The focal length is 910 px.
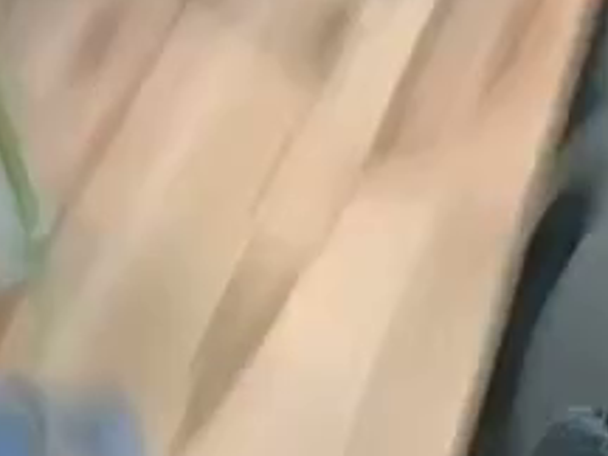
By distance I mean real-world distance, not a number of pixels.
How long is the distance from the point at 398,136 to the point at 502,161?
0.062 metres

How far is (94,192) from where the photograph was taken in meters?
0.494

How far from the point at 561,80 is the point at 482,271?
0.505 ft

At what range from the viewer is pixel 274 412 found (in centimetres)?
44.0

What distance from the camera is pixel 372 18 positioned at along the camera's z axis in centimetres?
57.2

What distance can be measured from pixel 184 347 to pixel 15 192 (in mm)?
114

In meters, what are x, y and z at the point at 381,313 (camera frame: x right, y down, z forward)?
(0.040, 0.044, 0.470)

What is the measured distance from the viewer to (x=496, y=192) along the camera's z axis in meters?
0.515

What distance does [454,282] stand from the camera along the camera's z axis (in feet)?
1.586

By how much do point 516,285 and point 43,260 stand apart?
23.2cm

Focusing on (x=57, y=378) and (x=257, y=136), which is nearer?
(x=57, y=378)

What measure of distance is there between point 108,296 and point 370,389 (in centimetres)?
13.1

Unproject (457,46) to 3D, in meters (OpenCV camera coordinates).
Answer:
(0.095, -0.112, 0.567)

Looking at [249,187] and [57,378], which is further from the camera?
[249,187]

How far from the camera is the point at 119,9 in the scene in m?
0.554

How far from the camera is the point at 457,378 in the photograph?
45.5cm

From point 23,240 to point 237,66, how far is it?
151 mm

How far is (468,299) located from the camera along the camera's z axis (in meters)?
0.479

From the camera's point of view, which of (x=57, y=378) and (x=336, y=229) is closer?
(x=57, y=378)

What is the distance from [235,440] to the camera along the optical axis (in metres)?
0.432

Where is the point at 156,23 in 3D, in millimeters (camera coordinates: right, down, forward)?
(-78, -113, 553)
